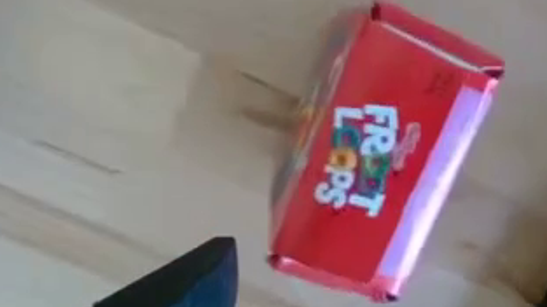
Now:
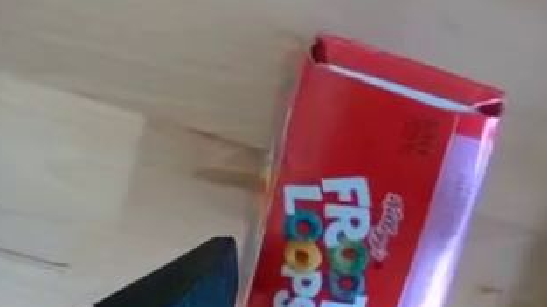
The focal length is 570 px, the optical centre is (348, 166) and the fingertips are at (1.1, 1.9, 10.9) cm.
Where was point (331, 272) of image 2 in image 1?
[361, 173]
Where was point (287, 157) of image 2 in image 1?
[340, 87]
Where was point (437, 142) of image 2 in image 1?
[451, 89]
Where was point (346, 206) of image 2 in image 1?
[379, 126]
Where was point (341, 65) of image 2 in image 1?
[390, 24]
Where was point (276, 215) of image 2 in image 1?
[326, 128]
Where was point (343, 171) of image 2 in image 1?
[381, 101]
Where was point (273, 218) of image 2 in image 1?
[322, 131]
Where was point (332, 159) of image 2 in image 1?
[374, 91]
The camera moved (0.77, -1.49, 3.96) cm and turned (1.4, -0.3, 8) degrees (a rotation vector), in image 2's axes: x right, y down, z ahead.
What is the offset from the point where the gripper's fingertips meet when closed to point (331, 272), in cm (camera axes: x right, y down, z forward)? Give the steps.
In image 1: (361, 173)
Lens distortion: small
Corrected for the turn = (361, 173) rotated by (-1.4, 0.3, -8) degrees = (366, 185)
Disparity in y = 185 − 272 = -87 px
Pixels from centre = 185 − 166 = 19 px
Depth = (focal length × move down − pixels from centre × move ahead) / disparity = (570 × (-1.49) − 19 × 3.96) / (-87) = (-849.3 − 75.24) / (-87) = -924.54 / (-87) = 10.6 cm
Right of the camera = (x − centre x) × depth / focal length = (331 − 348) × 10.6 / 570 = -0.3 cm
Down from the camera = (y − centre y) × depth / focal length = (272 − 166) × 10.6 / 570 = 2.0 cm
Offset = (right, down, depth) − fingertips = (-0.3, 2.0, 10.6) − (1.1, 1.9, 10.9) = (-1.4, 0.1, -0.3) cm
If I closed now, would that point be between the fingertips? yes
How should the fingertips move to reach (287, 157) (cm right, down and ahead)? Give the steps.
In image 1: (340, 87)
Lens distortion: small
Corrected for the turn = (340, 87) rotated by (-1.4, 0.3, -8) degrees = (333, 103)
Disparity in y = 103 − 157 = -54 px
Pixels from centre = 103 − 166 = -63 px
Depth = (focal length × move down − pixels from centre × move ahead) / disparity = (570 × (-1.49) − (-63) × 3.96) / (-54) = (-849.3 − (-249.48)) / (-54) = -599.82 / (-54) = 11.1 cm
Right of the camera = (x − centre x) × depth / focal length = (287 − 348) × 11.1 / 570 = -1.2 cm
Down from the camera = (y − centre y) × depth / focal length = (157 − 166) × 11.1 / 570 = -0.2 cm
Offset = (right, down, depth) − fingertips = (-1.2, -0.2, 11.1) − (1.1, 1.9, 10.9) = (-2.3, -2.1, 0.2) cm
If I closed now, would that point be between the fingertips? no
